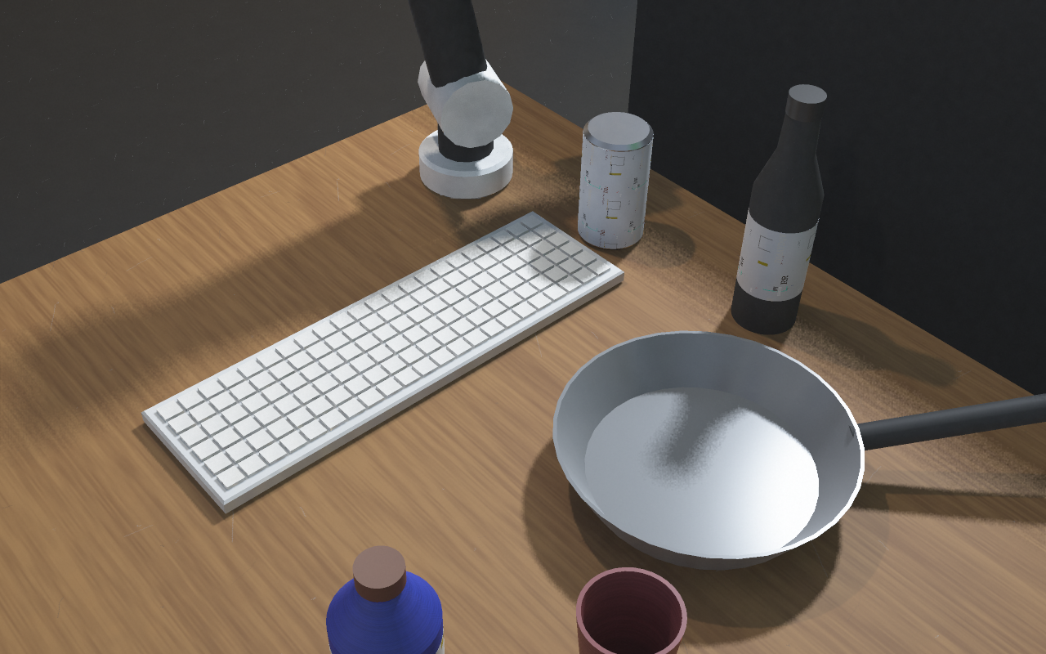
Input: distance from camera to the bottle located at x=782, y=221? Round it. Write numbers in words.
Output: ninety-seven centimetres
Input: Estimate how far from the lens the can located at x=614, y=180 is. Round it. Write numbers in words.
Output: one hundred eight centimetres
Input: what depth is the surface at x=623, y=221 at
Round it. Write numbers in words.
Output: one hundred eleven centimetres
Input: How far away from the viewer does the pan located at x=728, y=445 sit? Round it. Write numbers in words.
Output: ninety-four centimetres
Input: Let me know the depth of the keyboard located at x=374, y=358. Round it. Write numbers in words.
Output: ninety-nine centimetres
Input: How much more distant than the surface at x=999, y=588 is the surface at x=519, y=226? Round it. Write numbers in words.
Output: thirty centimetres
